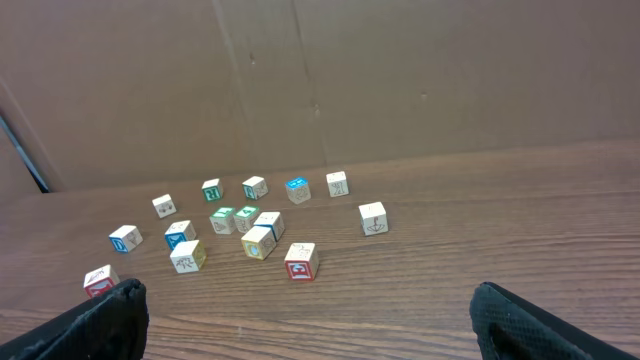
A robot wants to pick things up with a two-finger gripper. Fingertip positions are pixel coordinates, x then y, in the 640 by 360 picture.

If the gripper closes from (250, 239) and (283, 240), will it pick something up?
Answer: Yes

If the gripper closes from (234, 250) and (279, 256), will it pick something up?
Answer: Yes

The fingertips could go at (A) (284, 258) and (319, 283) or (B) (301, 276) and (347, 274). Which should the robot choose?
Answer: A

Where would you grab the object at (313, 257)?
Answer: [[274, 266], [336, 266]]

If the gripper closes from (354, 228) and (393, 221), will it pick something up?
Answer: Yes

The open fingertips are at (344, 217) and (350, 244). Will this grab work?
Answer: No

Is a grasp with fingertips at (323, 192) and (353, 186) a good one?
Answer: Yes

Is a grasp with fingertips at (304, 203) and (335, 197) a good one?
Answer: No

